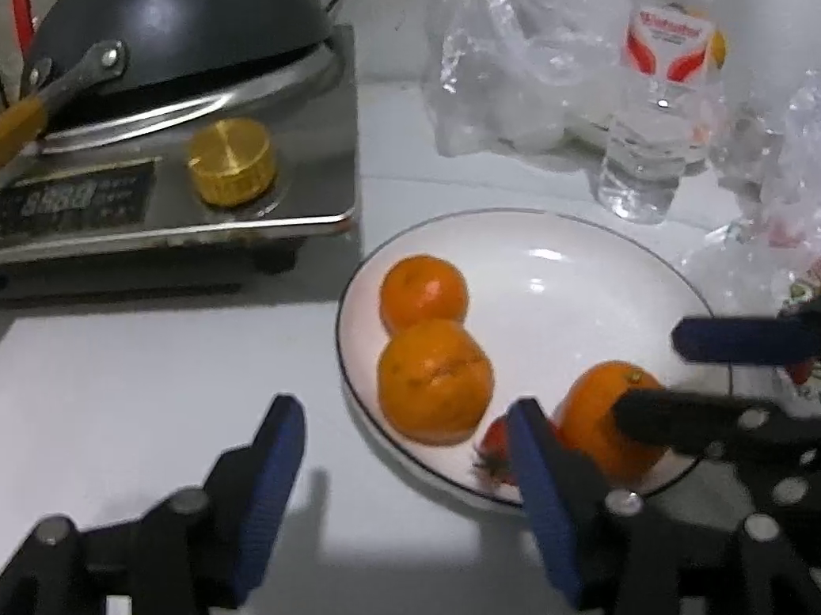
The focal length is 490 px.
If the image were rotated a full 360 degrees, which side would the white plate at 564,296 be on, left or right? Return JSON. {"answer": "right"}
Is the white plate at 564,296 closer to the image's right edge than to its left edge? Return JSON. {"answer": "yes"}
